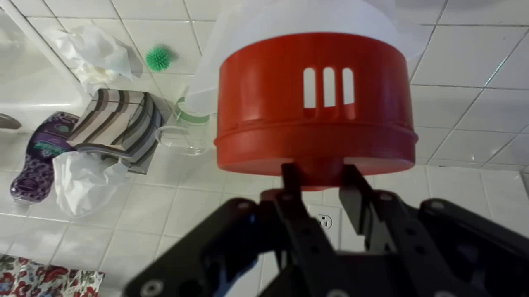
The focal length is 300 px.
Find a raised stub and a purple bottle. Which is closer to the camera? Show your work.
Raised stub: at (320, 181), depth ≈ 15.0 cm
Purple bottle: at (41, 159), depth ≈ 65.6 cm
Comparison: 15.0 < 65.6
Answer: raised stub
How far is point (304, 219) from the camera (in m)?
0.104
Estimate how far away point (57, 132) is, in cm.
68.5
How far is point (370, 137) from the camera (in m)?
0.141
